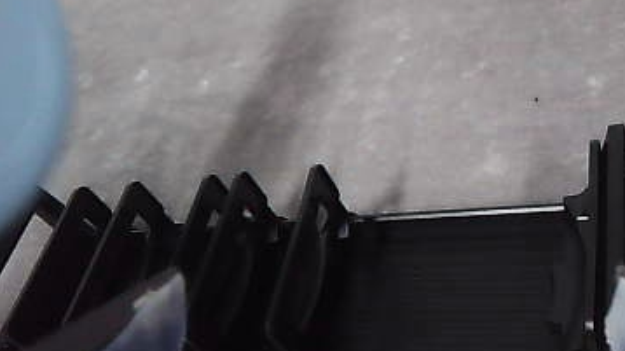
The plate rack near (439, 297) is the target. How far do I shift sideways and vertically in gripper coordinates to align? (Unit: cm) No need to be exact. right 2, down 17
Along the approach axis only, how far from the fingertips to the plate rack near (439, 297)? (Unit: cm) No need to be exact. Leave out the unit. 27
